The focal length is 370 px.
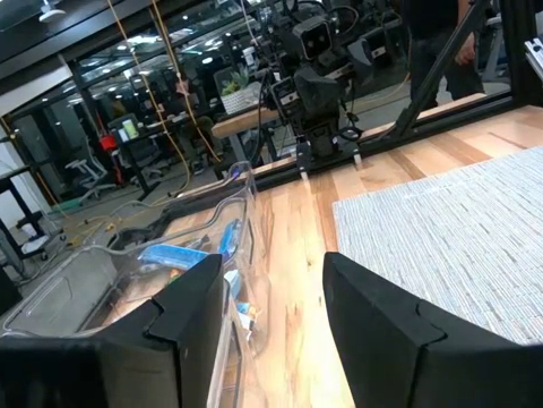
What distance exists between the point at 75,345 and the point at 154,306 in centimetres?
3.7

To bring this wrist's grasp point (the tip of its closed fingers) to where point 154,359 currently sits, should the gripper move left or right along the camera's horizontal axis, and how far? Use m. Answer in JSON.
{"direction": "left", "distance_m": 0.017}

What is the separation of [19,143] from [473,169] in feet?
17.504

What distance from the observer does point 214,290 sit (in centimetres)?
8.6

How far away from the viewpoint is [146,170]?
426.4 cm

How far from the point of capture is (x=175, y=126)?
4045mm

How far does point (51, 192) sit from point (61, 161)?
0.428m

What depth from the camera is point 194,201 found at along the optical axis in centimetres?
80.3

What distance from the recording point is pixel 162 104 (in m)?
4.363

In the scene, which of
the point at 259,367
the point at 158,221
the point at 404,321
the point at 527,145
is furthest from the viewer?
the point at 158,221

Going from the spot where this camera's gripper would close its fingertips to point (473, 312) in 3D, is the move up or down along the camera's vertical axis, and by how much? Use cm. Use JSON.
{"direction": "down", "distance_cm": 6.6}

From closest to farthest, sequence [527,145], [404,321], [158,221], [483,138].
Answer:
[404,321] → [527,145] → [483,138] → [158,221]

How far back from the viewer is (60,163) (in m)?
4.507

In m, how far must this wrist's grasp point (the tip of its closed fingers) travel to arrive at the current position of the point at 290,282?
0.323

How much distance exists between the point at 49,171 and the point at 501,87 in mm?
4997

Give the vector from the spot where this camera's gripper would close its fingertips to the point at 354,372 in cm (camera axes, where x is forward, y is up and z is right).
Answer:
(-2.5, -1.8, 1.8)

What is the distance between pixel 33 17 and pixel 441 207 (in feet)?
17.249

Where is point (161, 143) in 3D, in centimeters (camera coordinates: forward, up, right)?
(419.4, 70.6, -129.6)

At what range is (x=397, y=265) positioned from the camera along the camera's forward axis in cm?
38.7

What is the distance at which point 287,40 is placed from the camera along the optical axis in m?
0.559

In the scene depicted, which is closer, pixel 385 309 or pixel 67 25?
pixel 385 309

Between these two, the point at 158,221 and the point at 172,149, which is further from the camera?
the point at 172,149

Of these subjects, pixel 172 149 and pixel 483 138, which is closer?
pixel 483 138

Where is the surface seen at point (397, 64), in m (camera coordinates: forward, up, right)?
(0.543, 0.201, 0.180)

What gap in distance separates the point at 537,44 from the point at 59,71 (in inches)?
195.34

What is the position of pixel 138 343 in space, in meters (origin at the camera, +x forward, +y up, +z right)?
(0.056, -0.022, -0.021)

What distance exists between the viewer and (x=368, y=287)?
0.270ft
